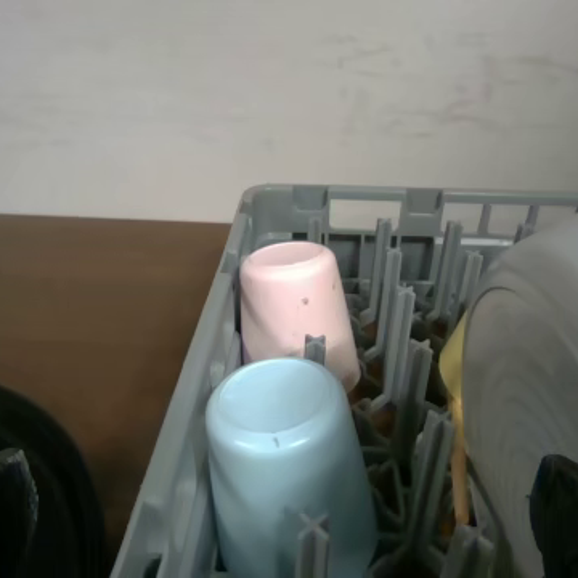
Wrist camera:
Estimate how far from the lens the blue cup is. (Unit: mm)
Answer: The depth of the blue cup is 188 millimeters.
